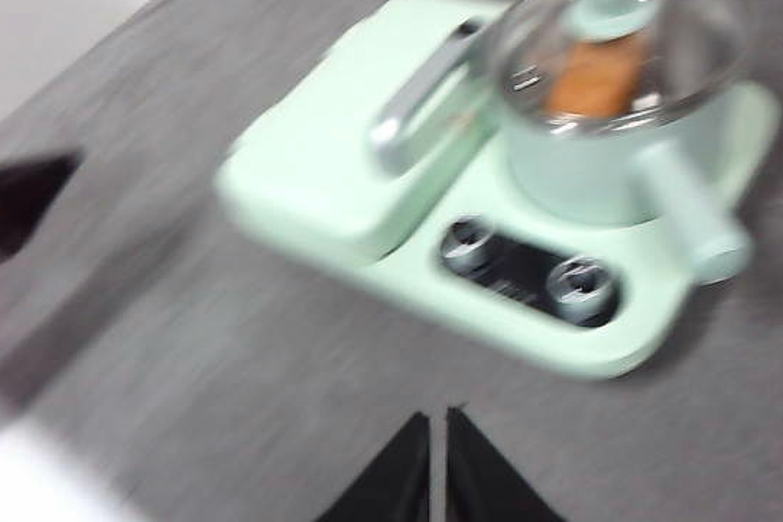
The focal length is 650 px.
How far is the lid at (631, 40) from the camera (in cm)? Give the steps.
Real size ≈ 15.1 cm
Edges: (491, 62), (752, 22)
Size in the image = sqrt((752 - 491)^2 + (62 - 22)^2) = 264 px
Depth = focal length * real size / size in the image = 650 * 15.1 / 264 = 37.2 cm
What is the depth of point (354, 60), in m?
0.55
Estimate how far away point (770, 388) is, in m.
0.40
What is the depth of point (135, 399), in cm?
50.2
